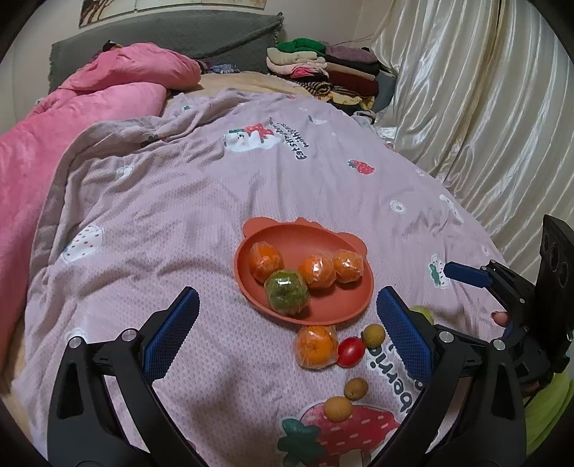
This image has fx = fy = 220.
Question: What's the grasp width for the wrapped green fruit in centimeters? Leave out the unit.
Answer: 3.7

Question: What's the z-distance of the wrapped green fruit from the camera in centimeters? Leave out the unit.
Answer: 18.5

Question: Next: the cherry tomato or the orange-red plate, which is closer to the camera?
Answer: cherry tomato

